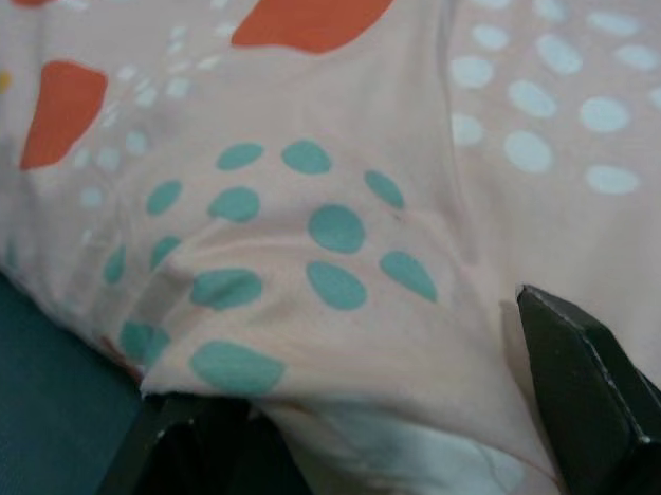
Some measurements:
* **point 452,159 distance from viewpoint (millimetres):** 119
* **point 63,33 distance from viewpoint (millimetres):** 170
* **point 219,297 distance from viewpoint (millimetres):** 74
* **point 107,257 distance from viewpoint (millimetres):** 118
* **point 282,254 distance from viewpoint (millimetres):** 79
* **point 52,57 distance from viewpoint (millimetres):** 166
